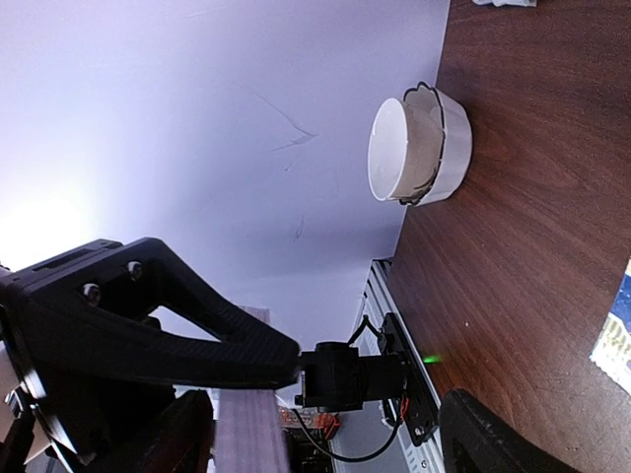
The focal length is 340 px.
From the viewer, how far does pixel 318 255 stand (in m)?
0.571

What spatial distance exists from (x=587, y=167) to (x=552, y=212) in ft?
0.150

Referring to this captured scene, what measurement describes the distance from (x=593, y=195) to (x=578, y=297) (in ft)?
0.228

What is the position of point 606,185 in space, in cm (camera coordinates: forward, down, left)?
(15.9, -3.1, -18.4)

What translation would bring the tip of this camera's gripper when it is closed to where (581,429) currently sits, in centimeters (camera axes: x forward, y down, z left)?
(5.9, 7.8, -17.5)

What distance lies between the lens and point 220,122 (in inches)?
17.15

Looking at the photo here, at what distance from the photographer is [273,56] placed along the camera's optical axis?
0.397 metres

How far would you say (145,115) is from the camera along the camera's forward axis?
41.2cm

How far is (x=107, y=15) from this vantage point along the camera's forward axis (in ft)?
1.059

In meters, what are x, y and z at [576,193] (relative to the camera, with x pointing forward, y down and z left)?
(0.185, -0.028, -0.179)

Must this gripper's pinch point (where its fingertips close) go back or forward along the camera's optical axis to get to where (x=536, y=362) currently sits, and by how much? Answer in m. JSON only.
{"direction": "forward", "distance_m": 0.117}

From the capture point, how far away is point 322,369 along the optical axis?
36.8 centimetres

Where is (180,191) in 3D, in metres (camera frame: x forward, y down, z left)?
(0.479, -0.065, 0.213)

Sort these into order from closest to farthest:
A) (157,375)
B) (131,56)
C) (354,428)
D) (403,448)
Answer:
1. (157,375)
2. (131,56)
3. (403,448)
4. (354,428)

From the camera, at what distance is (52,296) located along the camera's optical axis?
0.231 ft

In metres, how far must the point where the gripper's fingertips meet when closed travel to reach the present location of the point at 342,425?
0.724

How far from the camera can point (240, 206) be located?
50.6 cm

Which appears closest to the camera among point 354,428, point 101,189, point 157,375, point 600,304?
point 157,375

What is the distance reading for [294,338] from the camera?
674 mm

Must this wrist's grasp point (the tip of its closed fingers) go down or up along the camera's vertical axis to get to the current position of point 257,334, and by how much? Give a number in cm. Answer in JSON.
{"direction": "up", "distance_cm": 2.6}

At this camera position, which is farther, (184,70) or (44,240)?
(44,240)

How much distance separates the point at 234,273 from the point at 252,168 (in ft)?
0.637

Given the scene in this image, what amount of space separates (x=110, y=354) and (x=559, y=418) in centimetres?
26.9

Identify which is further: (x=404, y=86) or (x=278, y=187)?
(x=278, y=187)

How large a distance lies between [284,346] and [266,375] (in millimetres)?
11

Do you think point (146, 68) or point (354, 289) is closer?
point (146, 68)

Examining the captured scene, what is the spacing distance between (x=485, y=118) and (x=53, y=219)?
0.665 metres
